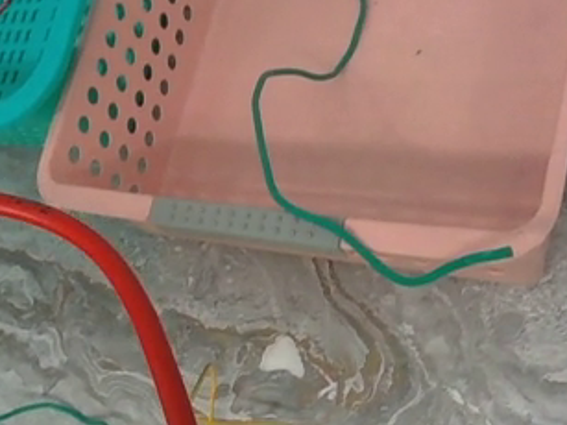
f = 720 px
(1) Guess how far the surface at (187, 52) is from the lens. I need it in metres. Roughly is fine.
Solution: 0.39
(2) nearer the camera? the surface at (440, 379) or the surface at (218, 150)
Solution: surface at (440, 379)
(3) Does the camera see the surface at (84, 207) at a greater distance than the surface at (163, 176)? (Y/N)
Solution: N
